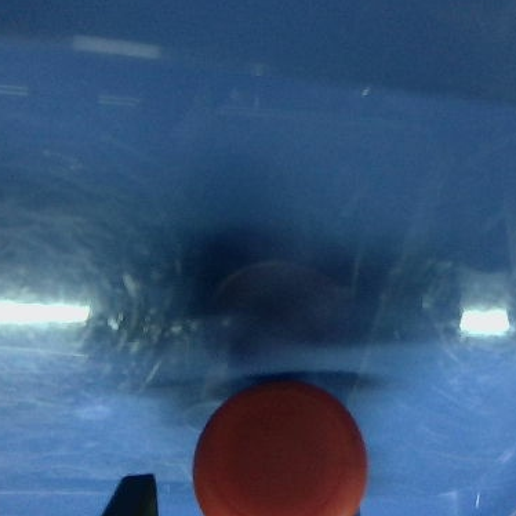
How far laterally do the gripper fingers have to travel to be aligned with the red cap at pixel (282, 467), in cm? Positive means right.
-1.6

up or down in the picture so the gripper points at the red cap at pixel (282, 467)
up

